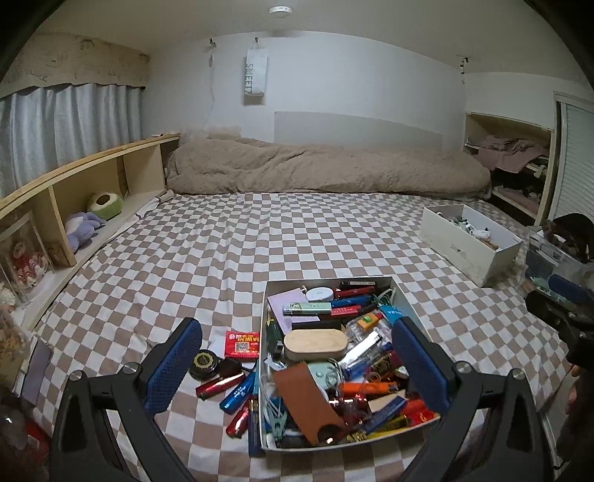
Operator: Estimate how far from the lens the spot at (x=197, y=330) is.
Robot: 0.105 m
Operator: Compute the depth of the spot at (x=181, y=145) in camera coordinates.
Robot: 1.014 m
Operator: Looking at this photo, what's the depth of the spot at (x=235, y=114)?
Robot: 1.144 m
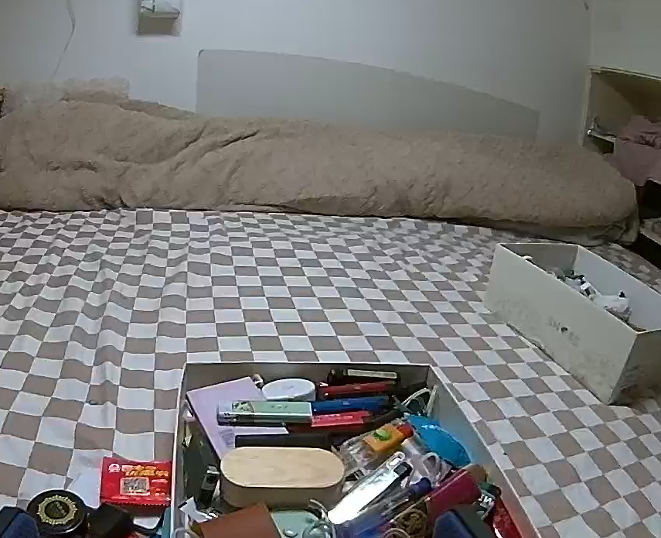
Operator: Estimate how far from the lens the spot at (x=189, y=108) is.
Robot: 1.332 m
Operator: Compute the depth of the spot at (x=110, y=466) in camera coordinates.
Robot: 0.348 m
Operator: Looking at this photo, what's the depth of the spot at (x=192, y=127)?
Robot: 1.171 m
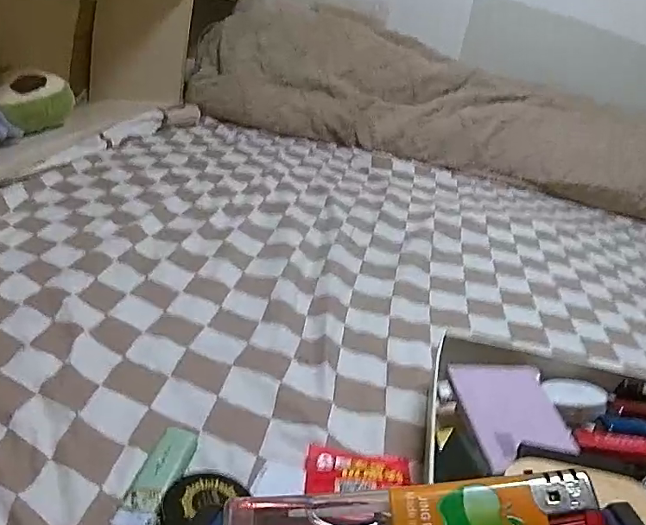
Operator: Estimate how far from the lens the spot at (x=440, y=521) is.
Robot: 0.091 m
Operator: Compute the depth of the spot at (x=639, y=179) in camera coordinates.
Robot: 0.958 m
Operator: Looking at this photo, what's the depth of the spot at (x=455, y=53)?
Robot: 1.266 m
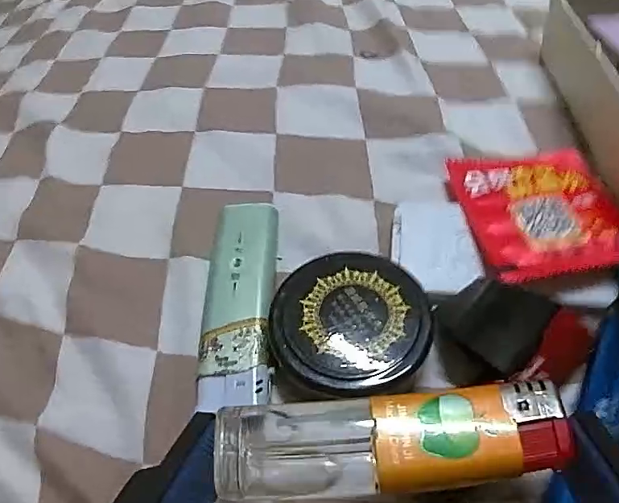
Operator: Estimate how far from the lens the spot at (x=274, y=290) is.
Robot: 0.168 m
Operator: Compute the depth of the spot at (x=132, y=388) in camera coordinates.
Robot: 0.150 m
Operator: Looking at this photo, what's the depth of the spot at (x=400, y=236)?
Robot: 0.177 m
